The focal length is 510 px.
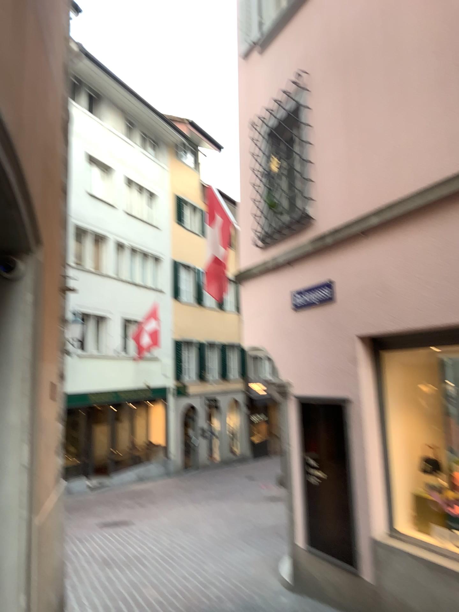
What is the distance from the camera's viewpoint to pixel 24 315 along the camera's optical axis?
10.2ft

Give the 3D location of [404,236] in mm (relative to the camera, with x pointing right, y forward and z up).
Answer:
(1433, 4219, 558)

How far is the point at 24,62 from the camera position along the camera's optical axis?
257 centimetres

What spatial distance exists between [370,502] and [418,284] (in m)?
1.97

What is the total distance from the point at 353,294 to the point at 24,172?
121 inches

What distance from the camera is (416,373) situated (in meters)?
4.81

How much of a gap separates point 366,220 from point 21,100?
3013mm

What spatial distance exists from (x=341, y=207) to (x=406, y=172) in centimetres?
86

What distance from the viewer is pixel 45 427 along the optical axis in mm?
3508

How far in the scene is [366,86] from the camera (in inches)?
185

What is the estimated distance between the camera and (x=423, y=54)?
4.04 meters

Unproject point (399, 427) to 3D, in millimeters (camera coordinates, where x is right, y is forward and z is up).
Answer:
(1579, 4781, -1157)

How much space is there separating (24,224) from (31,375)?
91cm

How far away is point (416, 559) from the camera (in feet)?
13.4

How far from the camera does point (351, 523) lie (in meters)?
4.78

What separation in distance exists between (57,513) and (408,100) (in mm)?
4360

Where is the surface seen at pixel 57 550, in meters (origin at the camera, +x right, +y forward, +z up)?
(-1.34, 3.96, -1.90)

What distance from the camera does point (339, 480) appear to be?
16.4 ft
